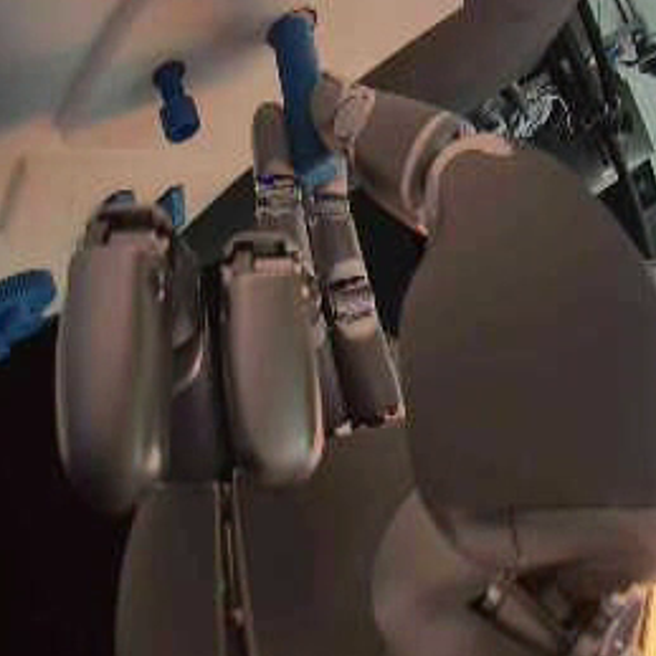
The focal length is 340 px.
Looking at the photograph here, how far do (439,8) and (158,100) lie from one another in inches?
6.45

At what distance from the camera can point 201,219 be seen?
0.992 ft

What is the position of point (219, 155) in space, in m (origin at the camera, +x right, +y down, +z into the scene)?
(-0.070, -0.081, 0.198)

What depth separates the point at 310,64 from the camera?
0.106 m

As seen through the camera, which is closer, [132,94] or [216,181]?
[132,94]

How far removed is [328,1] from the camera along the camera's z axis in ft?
0.367

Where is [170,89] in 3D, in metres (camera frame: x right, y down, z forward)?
(-0.057, -0.061, 0.101)

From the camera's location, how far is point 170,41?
0.090 meters

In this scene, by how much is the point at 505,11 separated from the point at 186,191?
10.87 inches

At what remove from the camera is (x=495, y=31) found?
0.771 feet

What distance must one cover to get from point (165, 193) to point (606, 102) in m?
0.643

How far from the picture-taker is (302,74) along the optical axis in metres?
0.107

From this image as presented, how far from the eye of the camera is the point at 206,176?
0.706ft

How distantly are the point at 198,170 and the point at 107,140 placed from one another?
86mm

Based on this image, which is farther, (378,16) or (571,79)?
(571,79)

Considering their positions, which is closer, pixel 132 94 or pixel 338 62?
pixel 132 94

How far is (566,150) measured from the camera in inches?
43.34
